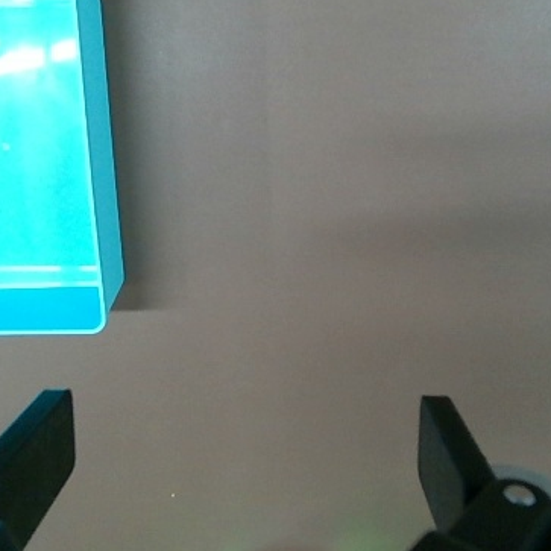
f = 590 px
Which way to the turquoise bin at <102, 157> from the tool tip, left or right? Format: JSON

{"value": "left"}

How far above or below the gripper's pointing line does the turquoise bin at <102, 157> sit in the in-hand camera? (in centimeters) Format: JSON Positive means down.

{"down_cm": -7.5}

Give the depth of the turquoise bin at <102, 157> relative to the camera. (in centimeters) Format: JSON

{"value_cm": 56.0}

